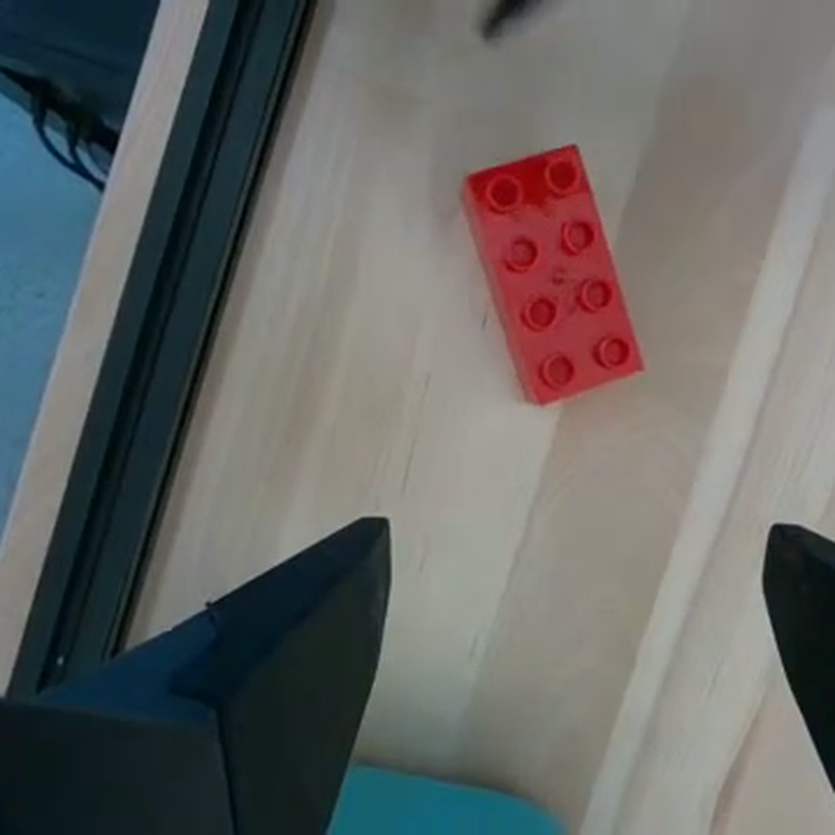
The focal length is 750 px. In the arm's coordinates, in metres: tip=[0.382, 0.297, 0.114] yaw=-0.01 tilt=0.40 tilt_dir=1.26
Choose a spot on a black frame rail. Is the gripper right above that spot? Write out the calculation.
Black frame rail: pixel (244, 61)
Spot straight below the gripper: (501, 503)
Gap right in the picture ≈ -0.068 m
Gap up in the picture ≈ 0.115 m
Picture right, in the arm's axes = (cos(yaw), sin(yaw)) = (cos(-0.01), sin(-0.01)) = (1.000, -0.010)
Picture up, in the arm's axes = (-sin(yaw), cos(yaw)) = (0.010, 1.000)
Move = gap right × picture right + gap up × picture up = -0.068 × (1.000, -0.010) + 0.115 × (0.010, 1.000) = (-0.067, 0.116) m
Goal = tip + move = (0.382, 0.297) + (-0.067, 0.116) = (0.315, 0.413) m
Distance to move = √((-0.067)² + 0.116²) = 0.134 m
Lined up (within 0.02 m)? 0.134 ≥ 0.02, so no
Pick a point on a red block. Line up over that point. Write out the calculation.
Red block: pixel (529, 198)
Spot straight below the gripper: (501, 503)
Gap right in the picture ≈ 0.006 m
Gap up in the picture ≈ 0.084 m
Picture right, in the arm's axes = (cos(yaw), sin(yaw)) = (cos(-0.01), sin(-0.01)) = (1.000, -0.010)
Picture up, in the arm's axes = (-sin(yaw), cos(yaw)) = (0.010, 1.000)
Move = gap right × picture right + gap up × picture up = 0.006 × (1.000, -0.010) + 0.084 × (0.010, 1.000) = (0.007, 0.084) m
Goal = tip + move = (0.382, 0.297) + (0.007, 0.084) = (0.389, 0.381) m
Distance to move = √(0.007² + 0.084²) = 0.084 m
Lined up before moving (within 0.02 m)? 0.084 ≥ 0.02, so no
